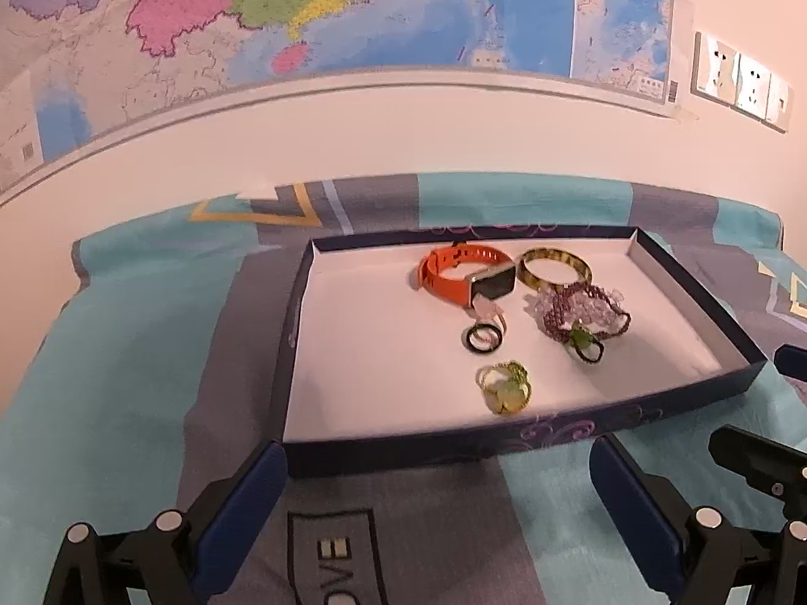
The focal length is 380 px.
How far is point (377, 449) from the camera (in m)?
0.153
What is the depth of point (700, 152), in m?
0.372
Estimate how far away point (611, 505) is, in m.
0.092
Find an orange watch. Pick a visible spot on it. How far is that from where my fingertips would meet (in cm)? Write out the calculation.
Where the fingertips would meet: at (436, 431), depth ≈ 13.1 cm
Orange watch: at (496, 281), depth ≈ 25.8 cm
Forward = object depth - fingertip depth = 25.8 - 13.1 = 12.7 cm
Right of the fingertips ≈ 4.1 cm
Down from the fingertips ≈ -7.0 cm
Straight-line distance = sqrt(forward^2 + right^2 + down^2) = sqrt(12.7^2 + 4.1^2 + (-7.0)^2) = 15.1 cm
